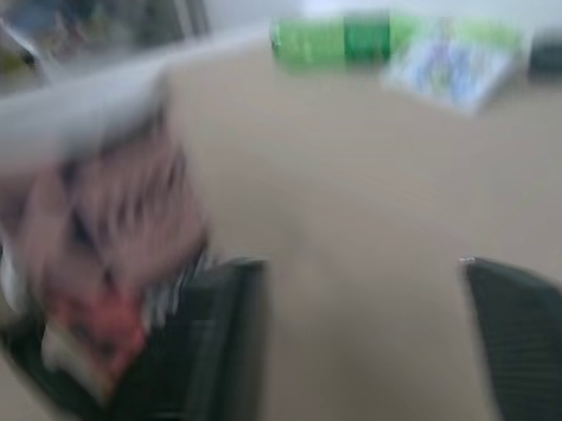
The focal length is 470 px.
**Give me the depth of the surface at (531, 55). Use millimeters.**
515 millimeters

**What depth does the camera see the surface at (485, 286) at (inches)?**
3.6 inches

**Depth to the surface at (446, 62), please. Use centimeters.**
54.2 centimeters

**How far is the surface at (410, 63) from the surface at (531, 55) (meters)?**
0.139 meters

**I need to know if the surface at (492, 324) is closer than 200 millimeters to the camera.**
yes

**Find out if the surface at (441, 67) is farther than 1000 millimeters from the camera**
no

